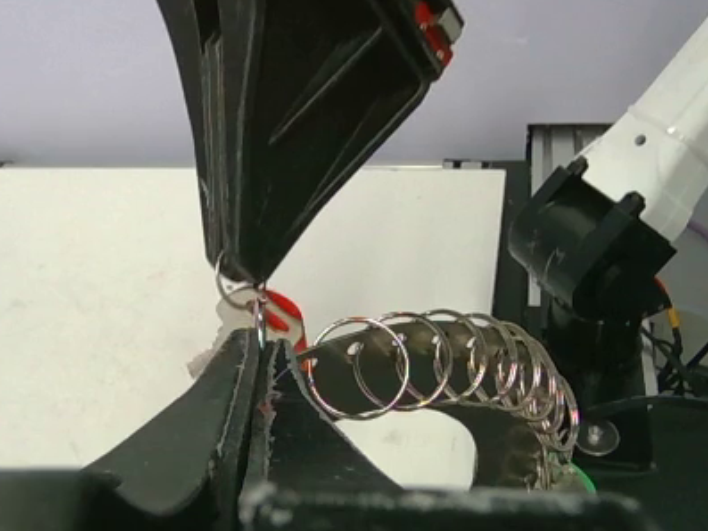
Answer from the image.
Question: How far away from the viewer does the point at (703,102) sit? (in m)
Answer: Maybe 0.416 meters.

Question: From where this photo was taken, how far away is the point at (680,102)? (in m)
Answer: Around 0.421 meters.

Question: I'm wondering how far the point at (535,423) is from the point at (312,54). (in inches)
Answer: Estimated: 4.4 inches.

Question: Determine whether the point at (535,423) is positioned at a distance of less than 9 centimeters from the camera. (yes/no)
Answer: No

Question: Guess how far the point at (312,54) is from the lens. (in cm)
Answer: It's 18.9 centimeters away.

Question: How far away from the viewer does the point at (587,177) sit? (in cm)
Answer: Roughly 45.1 centimeters.

